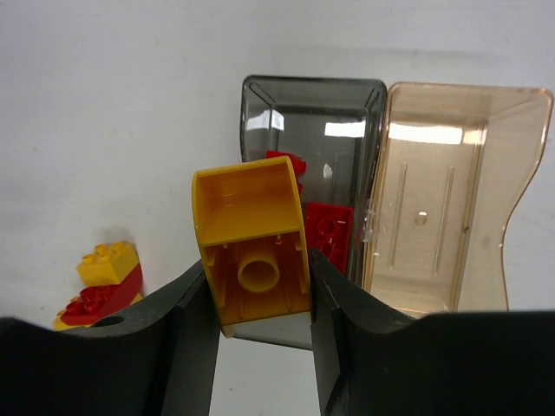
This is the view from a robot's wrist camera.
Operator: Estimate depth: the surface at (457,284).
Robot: Approx. 247 millimetres
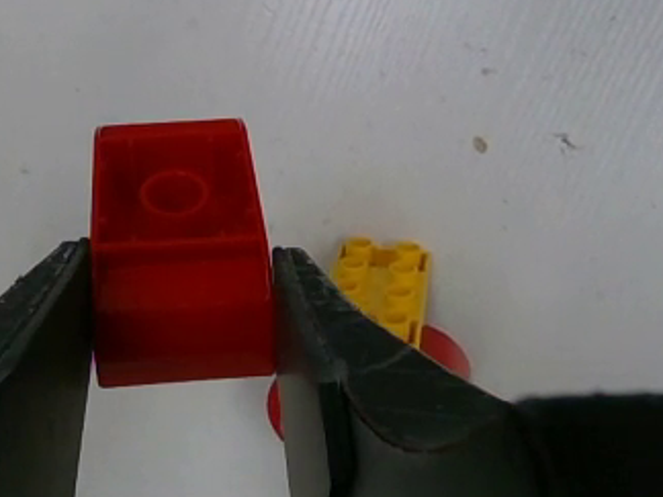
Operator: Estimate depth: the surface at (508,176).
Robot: Approx. 278 millimetres
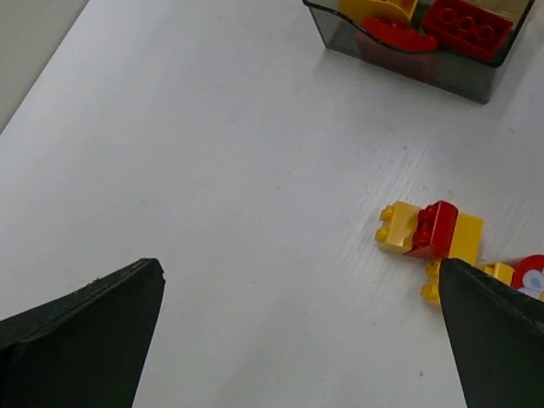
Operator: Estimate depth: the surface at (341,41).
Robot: Approx. 387 millimetres
